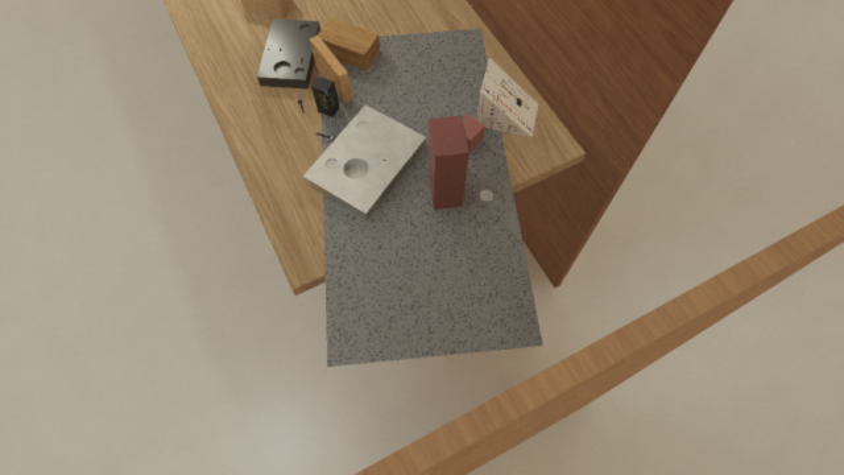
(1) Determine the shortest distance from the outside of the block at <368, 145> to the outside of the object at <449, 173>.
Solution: 4 cm.
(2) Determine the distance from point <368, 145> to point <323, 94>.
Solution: 13 cm.
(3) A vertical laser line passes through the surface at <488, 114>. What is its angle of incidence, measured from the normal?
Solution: 90 degrees.
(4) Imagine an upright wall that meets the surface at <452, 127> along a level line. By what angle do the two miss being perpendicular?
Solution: 0 degrees.
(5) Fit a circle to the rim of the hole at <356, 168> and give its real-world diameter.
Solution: 5 cm.
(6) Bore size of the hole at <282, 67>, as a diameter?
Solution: 3 cm.
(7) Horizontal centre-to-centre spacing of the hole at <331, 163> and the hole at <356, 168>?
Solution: 5 cm.
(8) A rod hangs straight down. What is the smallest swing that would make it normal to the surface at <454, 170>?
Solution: 90 degrees.
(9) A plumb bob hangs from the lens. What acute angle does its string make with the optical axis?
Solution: 26 degrees.
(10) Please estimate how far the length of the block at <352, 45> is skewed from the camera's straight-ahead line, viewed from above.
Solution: 64 degrees.
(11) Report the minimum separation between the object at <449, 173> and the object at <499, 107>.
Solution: 11 cm.
